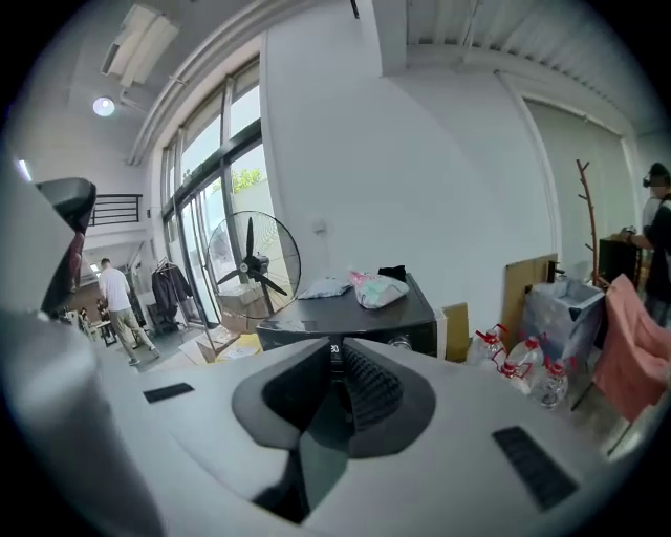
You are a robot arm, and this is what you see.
Where in the image can you see the fan?
(251, 262)
